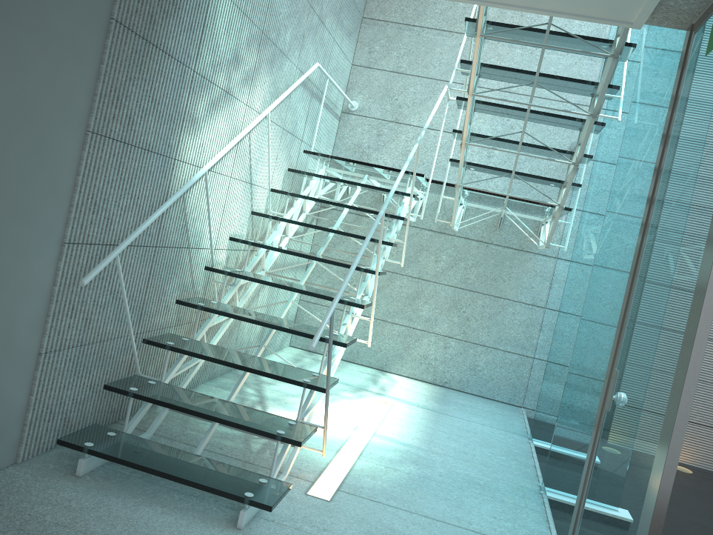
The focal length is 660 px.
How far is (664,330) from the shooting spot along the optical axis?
1818 mm

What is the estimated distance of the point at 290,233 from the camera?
13.6 feet

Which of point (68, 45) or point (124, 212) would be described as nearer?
point (68, 45)

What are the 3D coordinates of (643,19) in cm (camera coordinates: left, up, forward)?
(-98, 85, 221)

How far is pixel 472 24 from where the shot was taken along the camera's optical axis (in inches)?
129

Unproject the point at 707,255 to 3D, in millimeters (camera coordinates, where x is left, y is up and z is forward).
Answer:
(-847, 30, 1578)

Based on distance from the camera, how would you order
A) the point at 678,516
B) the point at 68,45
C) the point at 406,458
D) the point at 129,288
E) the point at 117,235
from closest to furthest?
the point at 68,45 < the point at 117,235 < the point at 129,288 < the point at 406,458 < the point at 678,516

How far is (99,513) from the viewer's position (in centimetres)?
216

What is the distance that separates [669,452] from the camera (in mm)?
1553

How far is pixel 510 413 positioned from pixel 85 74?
384 centimetres

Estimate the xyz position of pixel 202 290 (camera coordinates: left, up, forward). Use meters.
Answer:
(0.84, -0.13, 3.57)

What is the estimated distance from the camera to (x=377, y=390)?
4698 mm

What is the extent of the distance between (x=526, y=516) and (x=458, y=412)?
5.38ft

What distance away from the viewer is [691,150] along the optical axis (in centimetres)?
195

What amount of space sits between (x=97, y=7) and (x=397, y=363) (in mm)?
3797

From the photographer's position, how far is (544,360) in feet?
14.5

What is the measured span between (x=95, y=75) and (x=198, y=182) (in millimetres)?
975

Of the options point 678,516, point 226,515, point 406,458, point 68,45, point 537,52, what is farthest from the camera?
point 537,52

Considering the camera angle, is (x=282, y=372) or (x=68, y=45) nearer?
(x=68, y=45)

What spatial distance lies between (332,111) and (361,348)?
1.95 meters

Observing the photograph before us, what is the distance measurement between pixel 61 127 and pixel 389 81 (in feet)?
11.8

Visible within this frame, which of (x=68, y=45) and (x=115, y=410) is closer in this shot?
(x=68, y=45)

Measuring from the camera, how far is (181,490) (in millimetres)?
2456
